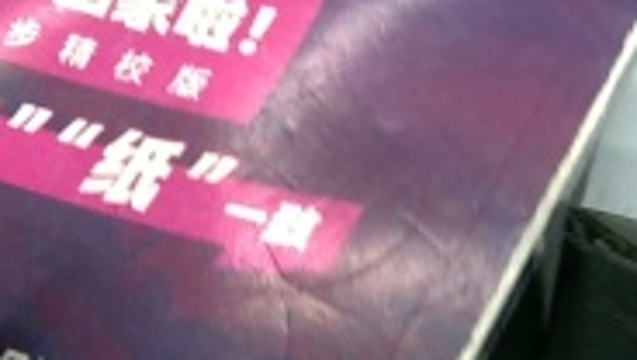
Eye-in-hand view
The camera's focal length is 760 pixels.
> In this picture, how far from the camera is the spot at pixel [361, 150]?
about 97 millimetres
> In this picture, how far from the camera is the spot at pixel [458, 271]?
about 88 millimetres
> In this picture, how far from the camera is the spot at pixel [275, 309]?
about 87 millimetres
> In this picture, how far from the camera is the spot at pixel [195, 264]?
about 91 millimetres
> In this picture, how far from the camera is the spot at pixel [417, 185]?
about 94 millimetres
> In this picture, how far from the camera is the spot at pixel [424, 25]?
about 105 millimetres
